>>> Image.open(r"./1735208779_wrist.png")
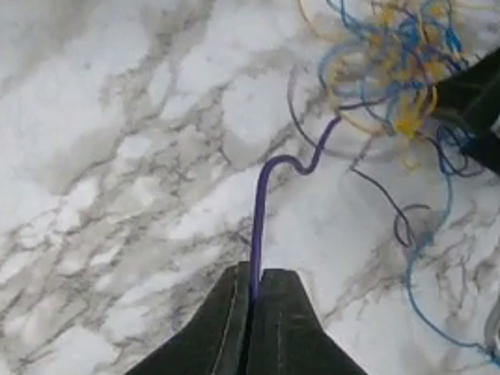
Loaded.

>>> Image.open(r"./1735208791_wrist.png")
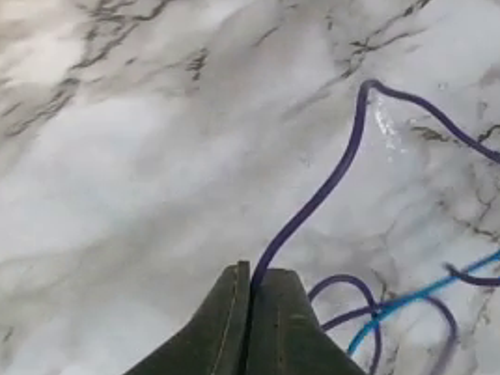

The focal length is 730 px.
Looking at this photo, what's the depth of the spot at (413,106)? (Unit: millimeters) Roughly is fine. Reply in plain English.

The estimated depth of the spot at (413,106) from the camera is 190 mm.

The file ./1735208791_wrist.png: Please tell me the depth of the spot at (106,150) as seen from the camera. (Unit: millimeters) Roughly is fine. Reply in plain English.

Judging by eye, the spot at (106,150) is 182 mm from the camera.

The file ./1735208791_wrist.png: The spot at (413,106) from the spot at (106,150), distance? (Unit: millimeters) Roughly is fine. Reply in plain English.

In the real scene, the spot at (413,106) and the spot at (106,150) are separated by 79 mm, point to point.

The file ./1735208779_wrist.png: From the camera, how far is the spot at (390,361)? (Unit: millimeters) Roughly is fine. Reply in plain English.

Judging by eye, the spot at (390,361) is 461 mm from the camera.

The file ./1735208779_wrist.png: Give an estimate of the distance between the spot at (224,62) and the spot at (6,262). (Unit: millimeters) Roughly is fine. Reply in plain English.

The distance from the spot at (224,62) to the spot at (6,262) is 181 mm.

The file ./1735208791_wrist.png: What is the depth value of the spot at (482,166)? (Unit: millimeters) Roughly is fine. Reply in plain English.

The distance between the camera and the spot at (482,166) comes out to 198 mm.

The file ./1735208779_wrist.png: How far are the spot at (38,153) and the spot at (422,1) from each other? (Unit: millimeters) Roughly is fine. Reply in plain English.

The estimated distance from the spot at (422,1) to the spot at (38,153) is 315 mm.

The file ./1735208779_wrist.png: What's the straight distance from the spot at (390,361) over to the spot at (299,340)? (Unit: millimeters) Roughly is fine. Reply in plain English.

The 3D distance between the spot at (390,361) and the spot at (299,340) comes to 381 mm.

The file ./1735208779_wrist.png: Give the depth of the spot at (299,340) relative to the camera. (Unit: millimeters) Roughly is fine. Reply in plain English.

From the lens, the spot at (299,340) is about 101 mm away.

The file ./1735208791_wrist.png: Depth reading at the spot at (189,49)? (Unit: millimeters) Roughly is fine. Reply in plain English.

Looking through the camera, the spot at (189,49) is about 178 mm away.

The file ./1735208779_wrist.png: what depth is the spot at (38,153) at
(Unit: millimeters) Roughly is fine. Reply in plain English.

The camera is separated from the spot at (38,153) by 402 mm.

